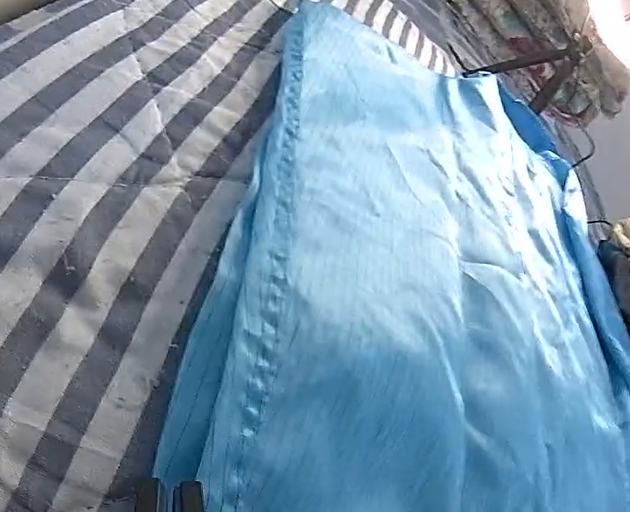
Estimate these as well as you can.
Query: Estimate depth: point [311, 70]. [cm] Tell me briefly.
Result: Estimated at 32.4 centimetres.
Query: If I'm looking through this camera, how far away is point [483, 363] (cm)? Answer in a sentence.
Result: Point [483, 363] sits about 29.0 centimetres away.
Query: Does point [237, 291] or point [567, 173] sit farther from the camera? Answer in a sentence.
Result: Point [567, 173] is deeper.
Query: Using depth, how far is point [333, 465] from point [239, 289] (cm)? Tell me briefly.
Result: Somewhere around 6.8 centimetres.
Query: Distance of point [239, 289] from the lens (cm)? Tell me briefly.
Result: Roughly 18.4 centimetres.
Query: Report the depth value at point [333, 465]. [cm] Tell me briefly.
Result: Approximately 17.5 centimetres.
